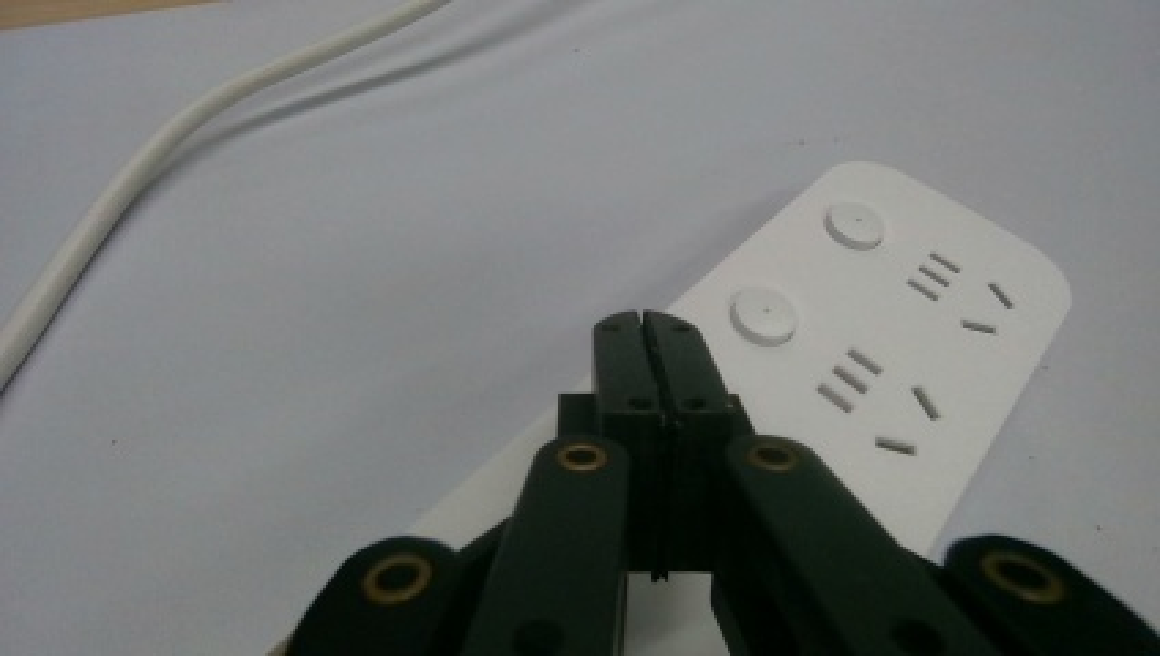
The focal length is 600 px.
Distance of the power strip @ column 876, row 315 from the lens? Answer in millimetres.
I'd say 135 millimetres.
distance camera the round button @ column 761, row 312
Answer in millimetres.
That's 130 millimetres.
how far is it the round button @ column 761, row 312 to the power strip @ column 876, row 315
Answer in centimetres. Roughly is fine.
Looks like 3 centimetres.
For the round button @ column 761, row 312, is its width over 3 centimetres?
nope
